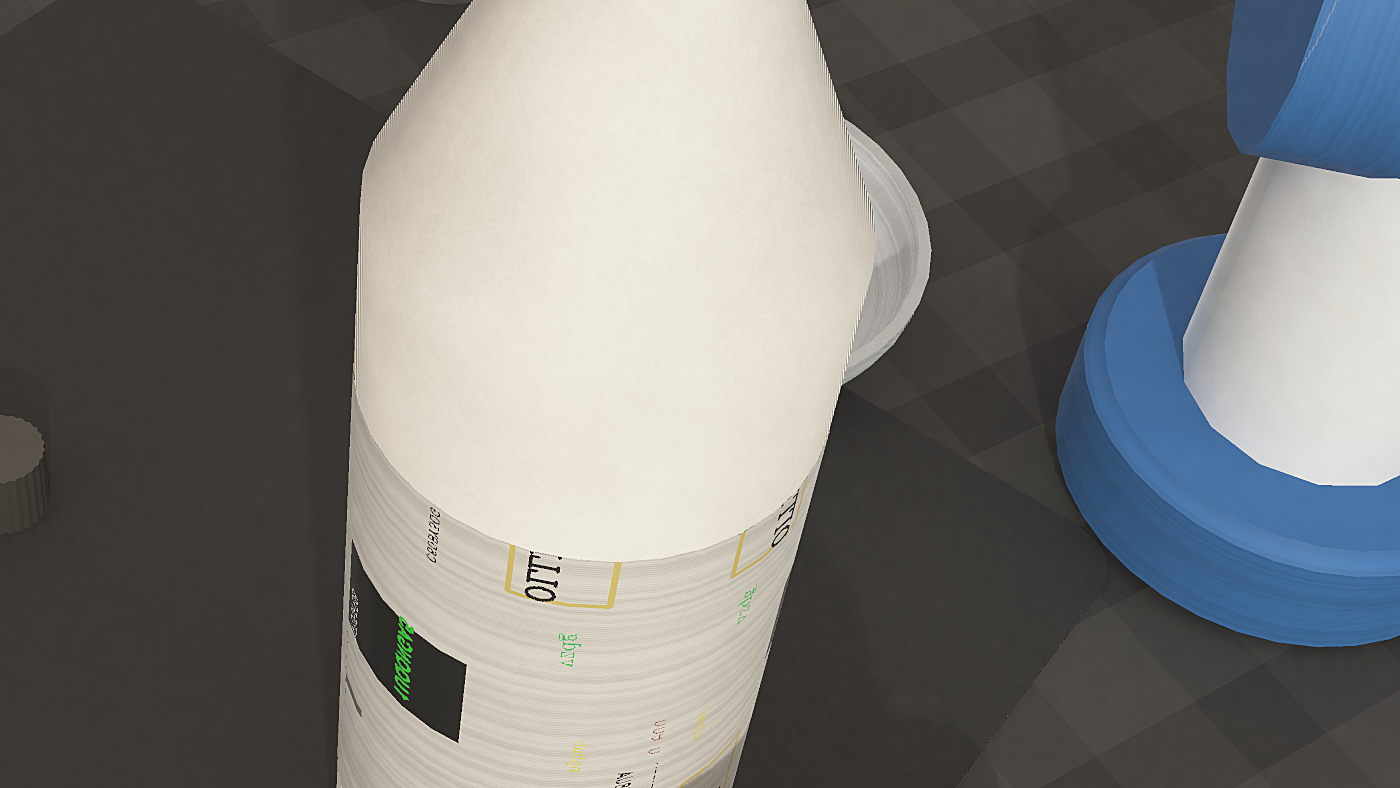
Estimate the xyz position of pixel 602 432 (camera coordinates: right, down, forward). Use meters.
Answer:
(-0.013, 0.005, 0.327)

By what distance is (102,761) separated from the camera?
1.594 ft

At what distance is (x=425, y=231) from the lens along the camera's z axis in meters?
0.324

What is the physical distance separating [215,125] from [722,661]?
28.7cm

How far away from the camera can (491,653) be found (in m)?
0.370

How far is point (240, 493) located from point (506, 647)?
0.185m

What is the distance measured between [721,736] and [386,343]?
0.107 metres

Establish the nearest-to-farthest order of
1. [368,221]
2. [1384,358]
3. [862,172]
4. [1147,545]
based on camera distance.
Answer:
[368,221] < [1384,358] < [1147,545] < [862,172]

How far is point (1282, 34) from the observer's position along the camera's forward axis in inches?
18.07

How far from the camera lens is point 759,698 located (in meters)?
0.518

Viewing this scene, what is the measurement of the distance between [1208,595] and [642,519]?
23.5 centimetres

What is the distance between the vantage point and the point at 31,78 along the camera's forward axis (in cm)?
61.6

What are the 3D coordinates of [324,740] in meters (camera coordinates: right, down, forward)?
(-0.079, 0.073, 0.496)

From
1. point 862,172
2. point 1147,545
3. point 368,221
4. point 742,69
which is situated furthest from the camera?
point 862,172

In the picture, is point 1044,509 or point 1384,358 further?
point 1044,509

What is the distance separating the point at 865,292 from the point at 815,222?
2.3 centimetres

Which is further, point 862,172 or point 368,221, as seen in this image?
point 862,172

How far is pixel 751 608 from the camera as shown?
378mm

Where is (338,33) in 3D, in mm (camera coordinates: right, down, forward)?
(-99, -98, 645)

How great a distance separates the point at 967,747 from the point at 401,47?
0.839 ft

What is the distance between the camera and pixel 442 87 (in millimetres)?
323

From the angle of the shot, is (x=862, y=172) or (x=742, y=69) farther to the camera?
(x=862, y=172)

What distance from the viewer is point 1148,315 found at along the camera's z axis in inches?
22.21
